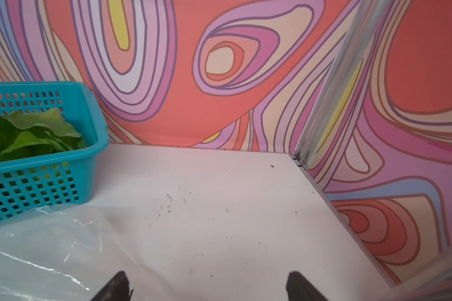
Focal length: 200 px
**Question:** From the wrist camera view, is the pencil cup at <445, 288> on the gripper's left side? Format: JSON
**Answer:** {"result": false}

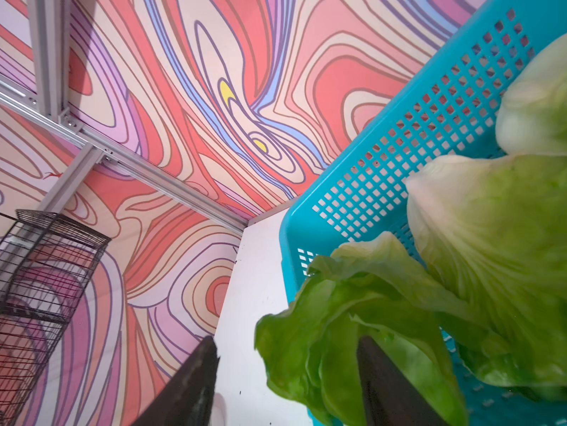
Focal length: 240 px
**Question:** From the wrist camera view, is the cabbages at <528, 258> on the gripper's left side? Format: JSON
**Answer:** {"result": false}

